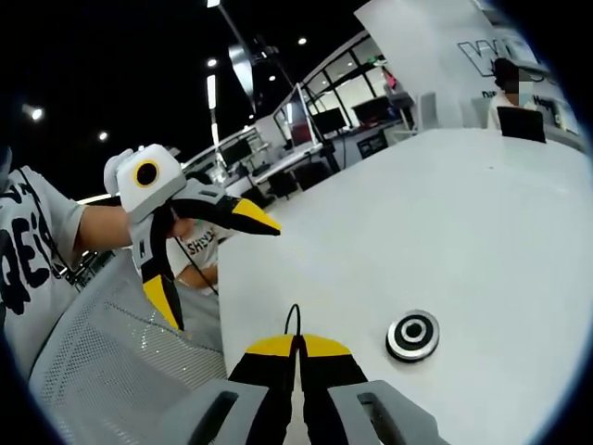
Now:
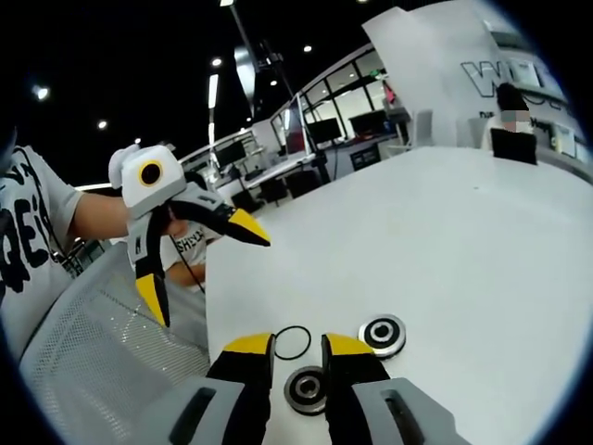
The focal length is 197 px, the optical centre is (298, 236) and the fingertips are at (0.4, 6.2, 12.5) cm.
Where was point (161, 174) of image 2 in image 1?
[158, 173]
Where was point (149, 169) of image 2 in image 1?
[144, 169]
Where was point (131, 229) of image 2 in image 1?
[133, 234]
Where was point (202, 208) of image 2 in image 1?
[204, 203]
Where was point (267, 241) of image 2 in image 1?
[276, 229]
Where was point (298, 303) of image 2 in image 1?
[317, 300]
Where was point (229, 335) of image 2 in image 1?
[247, 337]
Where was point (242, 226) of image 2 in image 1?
[247, 216]
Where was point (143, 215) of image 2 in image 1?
[144, 218]
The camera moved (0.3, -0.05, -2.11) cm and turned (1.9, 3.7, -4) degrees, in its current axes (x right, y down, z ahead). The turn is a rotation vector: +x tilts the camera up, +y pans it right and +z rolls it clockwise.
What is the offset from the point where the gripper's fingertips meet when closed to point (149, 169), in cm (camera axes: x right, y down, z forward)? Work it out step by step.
Match in image 1: (144, 169)
Lens distortion: significant, but it mostly cancels in the depth
Corrected for the turn = (144, 169) rotated by (-1.9, -3.7, 4) degrees = (130, 161)
Disparity in x = 130 − 149 = -19 px
Pixels from centre = 130 − 298 = -168 px
Depth = (focal length × move right − pixels from centre × move ahead) / disparity = (197 × 0.3 − (-168) × (-2.11)) / (-19) = (59.1 − 354.48) / (-19) = -295.38 / (-19) = 15.5 cm
Right of the camera ≈ -15.7 cm
Down from the camera ≈ -7.2 cm
Offset = (right, down, depth) − fingertips = (-15.7, -7.2, 15.5) − (0.4, 6.2, 12.5) = (-16.1, -13.4, 3.0) cm
Between the fingers? no
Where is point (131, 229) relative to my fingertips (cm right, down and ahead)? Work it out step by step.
Match in image 1: (133, 234)
Lens distortion: significant, but it mostly cancels in the depth
Corrected for the turn = (133, 234) rotated by (-1.9, -3.7, 4) degrees = (111, 228)
Disparity in x = 111 − 131 = -20 px
Pixels from centre = 111 − 298 = -187 px
Depth = (focal length × move right − pixels from centre × move ahead) / disparity = (197 × 0.3 − (-187) × (-2.11)) / (-20) = (59.1 − 394.57) / (-20) = -335.47 / (-20) = 16.8 cm
Right of the camera ≈ -19.5 cm
Down from the camera ≈ -0.9 cm
Offset = (right, down, depth) − fingertips = (-19.5, -0.9, 16.8) − (0.4, 6.2, 12.5) = (-19.9, -7.1, 4.3) cm
Between the fingers? no
